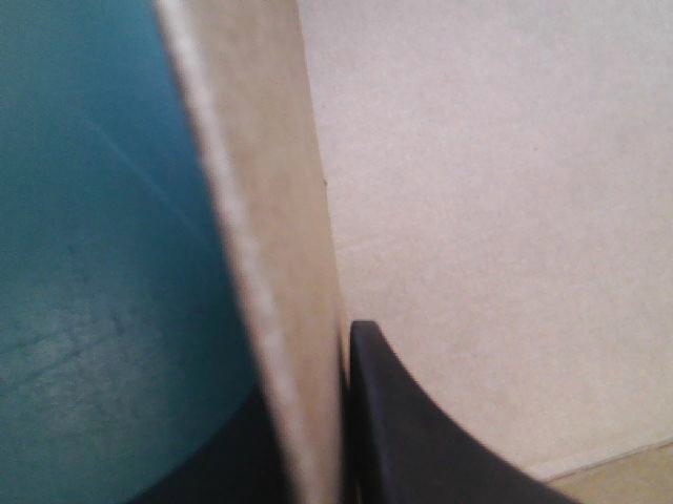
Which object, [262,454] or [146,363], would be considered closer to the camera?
[262,454]

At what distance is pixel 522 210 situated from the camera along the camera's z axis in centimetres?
18.5

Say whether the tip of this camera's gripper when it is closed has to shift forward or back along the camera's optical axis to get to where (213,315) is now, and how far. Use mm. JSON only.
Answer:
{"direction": "forward", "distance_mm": 62}

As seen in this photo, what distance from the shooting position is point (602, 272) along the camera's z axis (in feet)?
0.62

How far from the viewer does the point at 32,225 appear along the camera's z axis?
0.18 metres

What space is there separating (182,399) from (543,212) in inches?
5.65

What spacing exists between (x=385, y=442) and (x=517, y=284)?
0.13 m

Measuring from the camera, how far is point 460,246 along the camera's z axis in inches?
7.23

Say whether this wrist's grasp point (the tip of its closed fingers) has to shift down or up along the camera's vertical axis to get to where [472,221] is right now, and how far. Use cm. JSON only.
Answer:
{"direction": "up", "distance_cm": 3.3}

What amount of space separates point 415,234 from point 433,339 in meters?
0.04

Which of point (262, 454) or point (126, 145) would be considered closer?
point (262, 454)

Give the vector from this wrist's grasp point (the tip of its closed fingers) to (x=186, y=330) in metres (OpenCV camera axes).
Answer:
(-0.052, 0.005, 0.062)

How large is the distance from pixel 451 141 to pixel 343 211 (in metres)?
0.04

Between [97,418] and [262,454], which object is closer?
[262,454]

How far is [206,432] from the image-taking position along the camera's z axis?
7.30 inches

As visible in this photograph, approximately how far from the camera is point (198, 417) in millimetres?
185

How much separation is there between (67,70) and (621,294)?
207mm

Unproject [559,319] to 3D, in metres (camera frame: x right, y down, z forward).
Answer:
(0.082, 0.034, 0.188)

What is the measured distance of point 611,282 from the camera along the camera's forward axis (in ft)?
0.62

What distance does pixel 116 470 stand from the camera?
0.603 ft

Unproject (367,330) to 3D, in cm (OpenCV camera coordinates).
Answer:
(0.8, 2.2, 11.2)

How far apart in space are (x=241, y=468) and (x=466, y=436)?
0.03 metres

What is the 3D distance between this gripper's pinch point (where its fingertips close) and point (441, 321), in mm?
74

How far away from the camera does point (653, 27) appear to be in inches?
7.29

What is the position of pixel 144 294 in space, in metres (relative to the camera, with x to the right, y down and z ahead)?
(-0.065, 0.024, 0.180)
